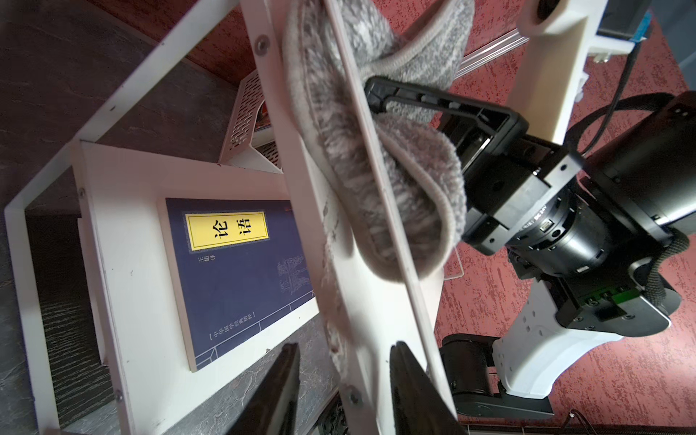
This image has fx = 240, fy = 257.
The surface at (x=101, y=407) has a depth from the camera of 26.0 centimeters.
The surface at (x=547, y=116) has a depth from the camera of 13.8 centimeters.
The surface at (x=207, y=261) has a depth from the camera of 21.6 centimeters.
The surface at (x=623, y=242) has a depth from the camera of 17.5 centimeters.
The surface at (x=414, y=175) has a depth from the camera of 8.3 centimeters.
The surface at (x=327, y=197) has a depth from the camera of 9.0 centimeters.
